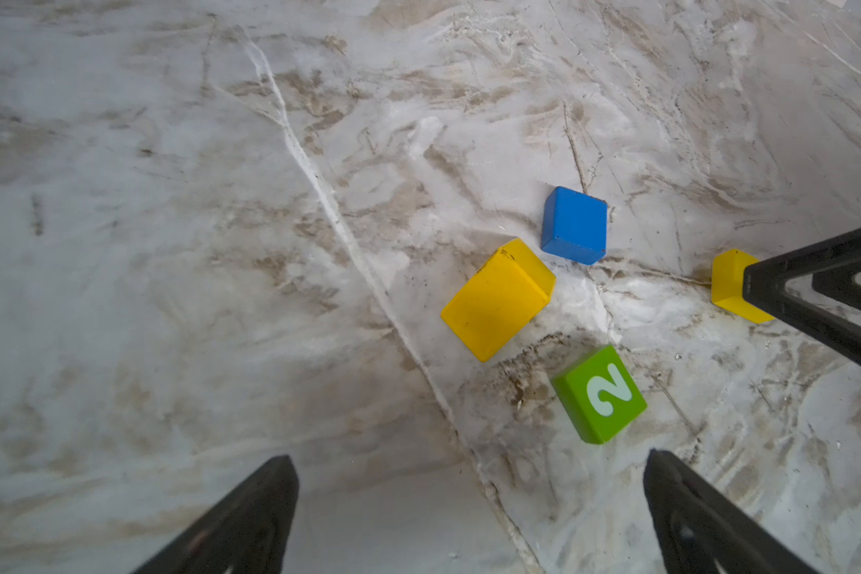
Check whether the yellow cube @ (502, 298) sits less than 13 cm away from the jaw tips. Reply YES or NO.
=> YES
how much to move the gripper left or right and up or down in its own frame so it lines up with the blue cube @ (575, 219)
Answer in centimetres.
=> The sideways and vertical offset from the gripper's axis to the blue cube @ (575, 219) is 5.4 cm right and 3.1 cm up.
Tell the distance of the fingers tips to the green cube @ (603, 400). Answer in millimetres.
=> Distance is 81 mm.
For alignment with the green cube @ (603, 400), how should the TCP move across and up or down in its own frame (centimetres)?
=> It's 5.7 cm right and 2.5 cm down in the gripper's frame.
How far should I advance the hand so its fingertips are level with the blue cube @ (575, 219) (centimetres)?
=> Roughly 11.2 cm.
